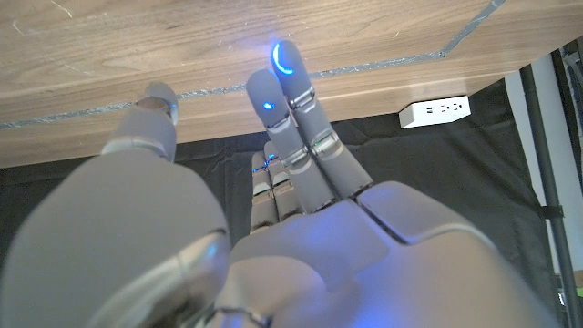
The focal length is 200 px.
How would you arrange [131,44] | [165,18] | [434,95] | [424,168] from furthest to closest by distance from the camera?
[424,168] → [434,95] → [131,44] → [165,18]

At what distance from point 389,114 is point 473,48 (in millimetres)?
269

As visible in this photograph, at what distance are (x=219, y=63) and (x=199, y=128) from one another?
26.5 centimetres

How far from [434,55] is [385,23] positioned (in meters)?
0.136

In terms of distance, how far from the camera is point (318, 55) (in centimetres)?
27.9

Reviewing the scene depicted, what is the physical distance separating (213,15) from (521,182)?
70.7 cm

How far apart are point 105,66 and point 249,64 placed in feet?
0.577

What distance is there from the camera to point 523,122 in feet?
1.555

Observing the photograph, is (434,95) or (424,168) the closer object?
(434,95)

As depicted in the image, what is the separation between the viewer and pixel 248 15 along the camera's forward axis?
0.671ft

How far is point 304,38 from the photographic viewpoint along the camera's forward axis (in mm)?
246

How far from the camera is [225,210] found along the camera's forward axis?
1.882 feet

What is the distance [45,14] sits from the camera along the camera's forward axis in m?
0.178

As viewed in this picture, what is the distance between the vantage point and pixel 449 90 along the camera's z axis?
1.506 ft

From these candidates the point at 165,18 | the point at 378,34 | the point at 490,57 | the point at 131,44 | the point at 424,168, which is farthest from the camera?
the point at 424,168

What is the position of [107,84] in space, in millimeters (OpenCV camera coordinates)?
(-252, -109, 286)

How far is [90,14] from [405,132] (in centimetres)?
63.7

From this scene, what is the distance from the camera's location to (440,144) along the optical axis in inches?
21.70

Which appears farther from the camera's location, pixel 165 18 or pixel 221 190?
pixel 221 190

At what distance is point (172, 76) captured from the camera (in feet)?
0.934

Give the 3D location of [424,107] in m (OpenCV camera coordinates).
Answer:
(0.338, -0.139, 0.499)

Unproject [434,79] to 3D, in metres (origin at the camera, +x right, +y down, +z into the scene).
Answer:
(0.287, -0.159, 0.395)

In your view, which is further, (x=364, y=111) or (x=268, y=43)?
(x=364, y=111)
